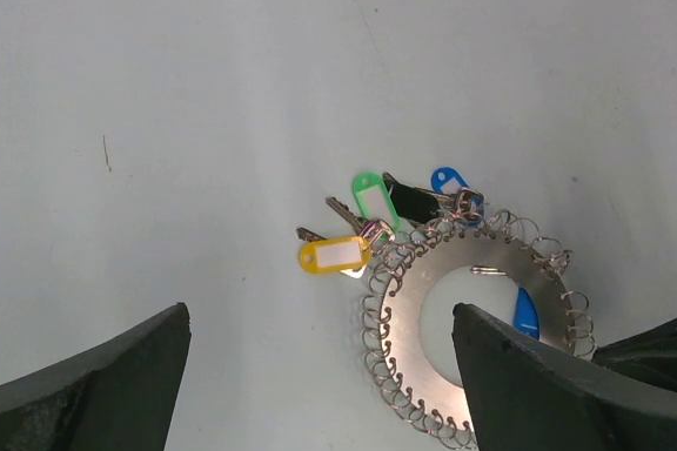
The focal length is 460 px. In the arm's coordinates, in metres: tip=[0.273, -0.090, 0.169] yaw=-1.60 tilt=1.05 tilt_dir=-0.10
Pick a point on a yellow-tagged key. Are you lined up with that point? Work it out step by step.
Yellow-tagged key: pixel (327, 256)
Going straight down, the gripper lands at: (293, 328)
Error right in the image ≈ 0.023 m
Error up in the image ≈ 0.049 m
Image right, in the arm's axes = (cos(yaw), sin(yaw)) = (cos(-1.60), sin(-1.60)) = (-0.029, -1.000)
Image up, in the arm's axes = (-sin(yaw), cos(yaw)) = (1.000, -0.029)
Move = error right × image right + error up × image up = 0.023 × (-0.029, -1.000) + 0.049 × (1.000, -0.029) = (0.048, -0.024) m
New position = tip + move = (0.273, -0.090) + (0.048, -0.024) = (0.321, -0.114) m
Distance to move = √(0.048² + (-0.024)²) = 0.054 m
Lined up (within 0.02 m)? 0.054 ≥ 0.02, so no
